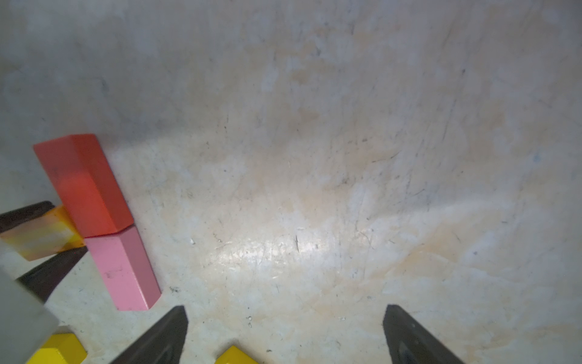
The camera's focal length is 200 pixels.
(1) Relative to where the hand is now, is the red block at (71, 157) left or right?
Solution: left
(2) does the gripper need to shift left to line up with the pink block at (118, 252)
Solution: yes
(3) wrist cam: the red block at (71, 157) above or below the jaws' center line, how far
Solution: up 5.1 cm
